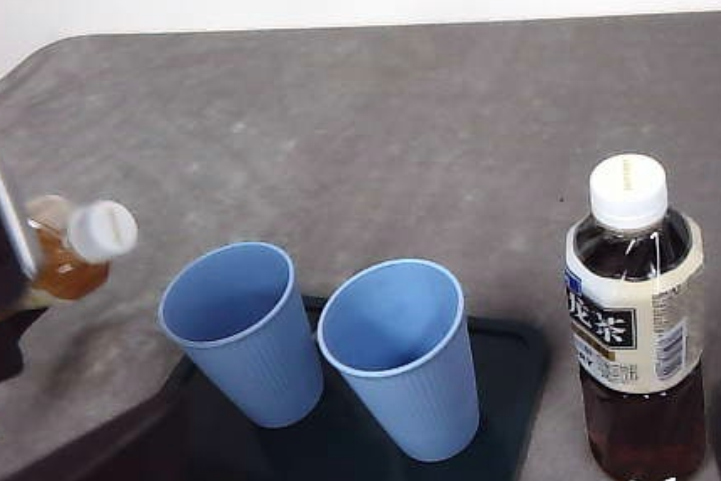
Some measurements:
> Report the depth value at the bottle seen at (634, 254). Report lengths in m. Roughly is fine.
About 0.31 m from the camera.
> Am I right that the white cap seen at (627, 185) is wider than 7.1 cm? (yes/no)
no
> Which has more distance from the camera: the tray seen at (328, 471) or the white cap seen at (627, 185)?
The tray is more distant.
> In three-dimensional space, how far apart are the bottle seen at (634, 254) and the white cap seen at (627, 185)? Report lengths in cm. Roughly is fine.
Around 3 cm.
